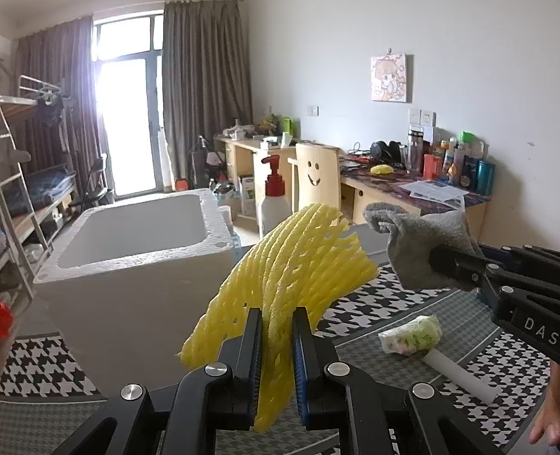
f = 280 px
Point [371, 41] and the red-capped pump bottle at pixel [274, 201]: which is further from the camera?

Point [371, 41]

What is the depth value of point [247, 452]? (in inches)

7.2 in

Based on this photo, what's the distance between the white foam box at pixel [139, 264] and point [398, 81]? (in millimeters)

1638 mm

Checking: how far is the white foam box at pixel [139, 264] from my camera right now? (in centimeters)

17.7 cm

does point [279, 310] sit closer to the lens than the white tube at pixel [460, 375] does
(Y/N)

Y

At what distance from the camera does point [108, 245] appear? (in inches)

11.8 in

